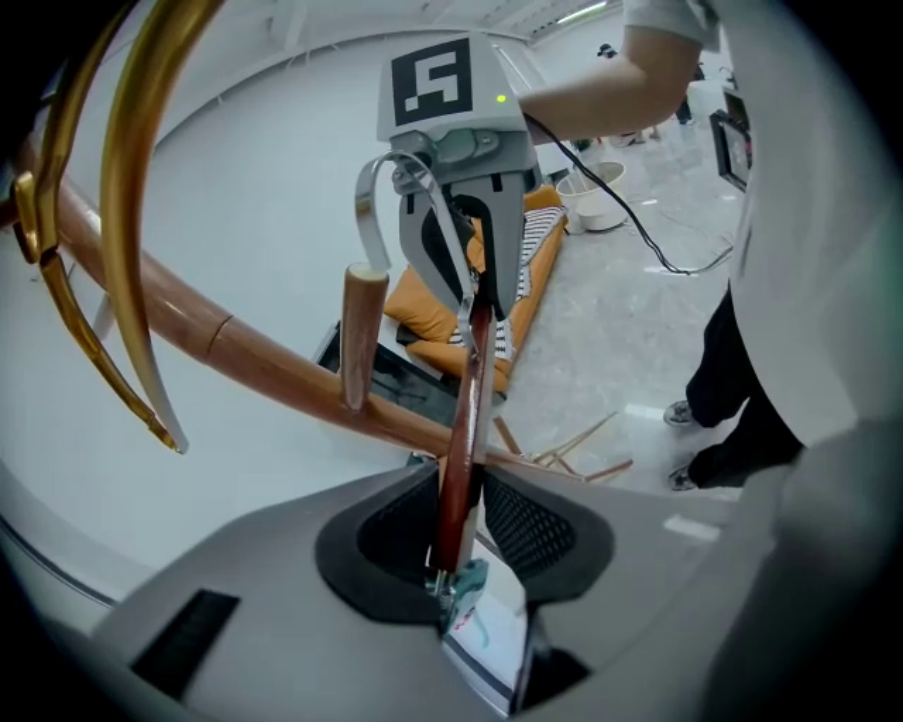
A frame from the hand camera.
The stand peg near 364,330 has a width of 1.6 cm.
